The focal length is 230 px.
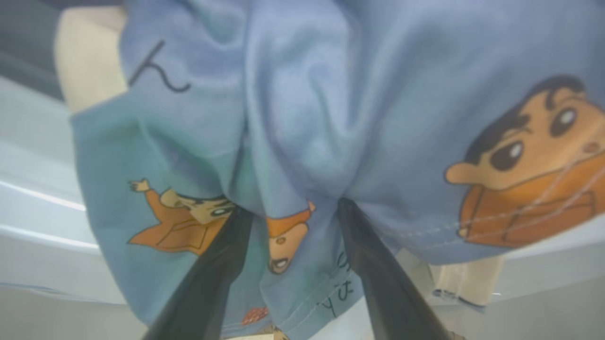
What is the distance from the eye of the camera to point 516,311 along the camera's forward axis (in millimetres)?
351

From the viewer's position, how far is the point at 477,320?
0.34m

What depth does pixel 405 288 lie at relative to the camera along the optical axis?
0.207 feet

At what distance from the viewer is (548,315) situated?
350 mm

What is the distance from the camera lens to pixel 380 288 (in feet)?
0.22

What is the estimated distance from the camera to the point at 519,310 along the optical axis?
0.35 m

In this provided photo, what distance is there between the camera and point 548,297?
366mm

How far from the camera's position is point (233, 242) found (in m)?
0.08
